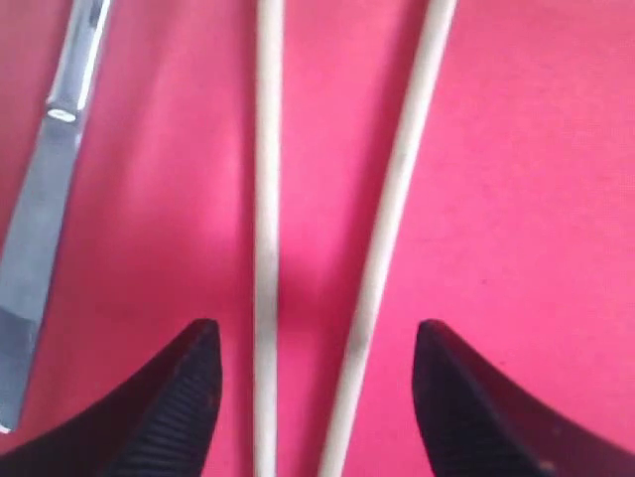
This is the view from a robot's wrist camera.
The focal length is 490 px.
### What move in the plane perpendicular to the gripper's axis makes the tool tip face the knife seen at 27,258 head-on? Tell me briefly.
Approximately 88 mm left and 11 mm up.

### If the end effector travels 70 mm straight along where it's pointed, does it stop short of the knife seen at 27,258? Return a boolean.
False

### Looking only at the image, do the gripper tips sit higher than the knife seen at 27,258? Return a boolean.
False.

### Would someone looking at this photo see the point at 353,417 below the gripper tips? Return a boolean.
True.

